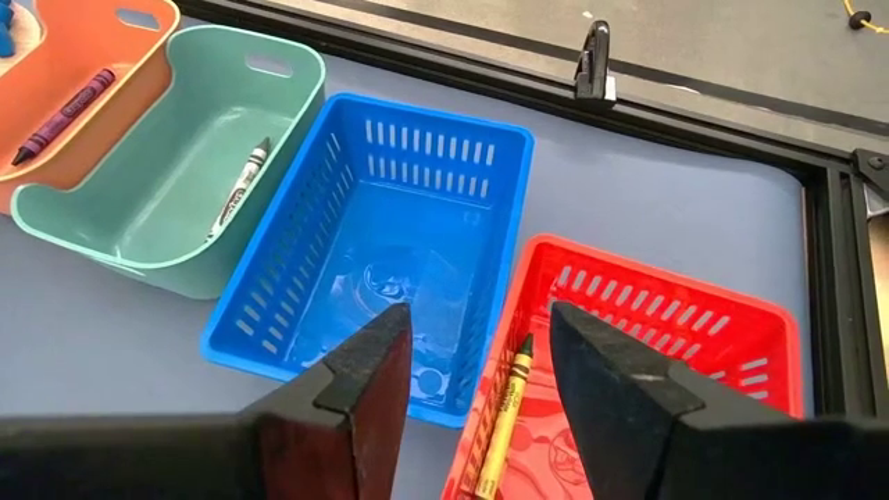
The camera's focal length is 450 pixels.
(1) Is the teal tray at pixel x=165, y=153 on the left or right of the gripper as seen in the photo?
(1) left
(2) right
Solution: 1
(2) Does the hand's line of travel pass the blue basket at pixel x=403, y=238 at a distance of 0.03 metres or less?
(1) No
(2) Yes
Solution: 1
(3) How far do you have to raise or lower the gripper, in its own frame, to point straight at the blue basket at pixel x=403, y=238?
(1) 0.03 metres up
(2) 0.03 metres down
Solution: 2
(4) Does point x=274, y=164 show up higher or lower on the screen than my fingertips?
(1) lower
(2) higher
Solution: 2
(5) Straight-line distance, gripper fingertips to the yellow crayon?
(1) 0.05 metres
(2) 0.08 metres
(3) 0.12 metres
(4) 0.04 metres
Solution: 3
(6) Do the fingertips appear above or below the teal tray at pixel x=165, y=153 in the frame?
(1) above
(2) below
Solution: 2
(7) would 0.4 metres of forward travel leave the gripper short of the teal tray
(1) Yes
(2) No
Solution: 2
